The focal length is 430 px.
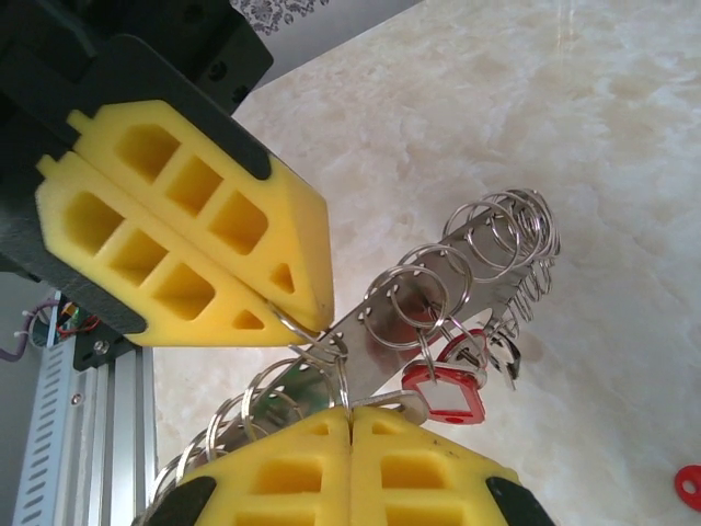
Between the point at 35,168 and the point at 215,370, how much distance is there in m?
0.299

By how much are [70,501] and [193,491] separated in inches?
14.61

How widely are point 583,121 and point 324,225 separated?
1.223 feet

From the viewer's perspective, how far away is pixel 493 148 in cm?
40.3

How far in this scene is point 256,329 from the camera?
95 millimetres

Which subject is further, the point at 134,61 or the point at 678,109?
the point at 678,109

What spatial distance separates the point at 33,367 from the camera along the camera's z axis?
0.439 meters

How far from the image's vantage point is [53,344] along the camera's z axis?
1.487 ft

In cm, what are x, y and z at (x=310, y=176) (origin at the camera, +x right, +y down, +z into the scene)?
(-4.4, -9.9, 46.9)

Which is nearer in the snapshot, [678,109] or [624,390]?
[624,390]

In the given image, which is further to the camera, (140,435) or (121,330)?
(140,435)

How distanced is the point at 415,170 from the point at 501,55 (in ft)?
0.627

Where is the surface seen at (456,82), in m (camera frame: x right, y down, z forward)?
(0.118, -0.207, 0.481)

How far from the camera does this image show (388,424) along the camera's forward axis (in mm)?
81

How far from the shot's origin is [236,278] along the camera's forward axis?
9.2cm

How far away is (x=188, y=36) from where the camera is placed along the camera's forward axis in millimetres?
117

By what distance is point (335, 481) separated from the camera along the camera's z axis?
63 millimetres

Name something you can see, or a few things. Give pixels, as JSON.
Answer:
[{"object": "keyring", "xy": [466, 269]}, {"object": "red-tagged key", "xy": [447, 391]}]
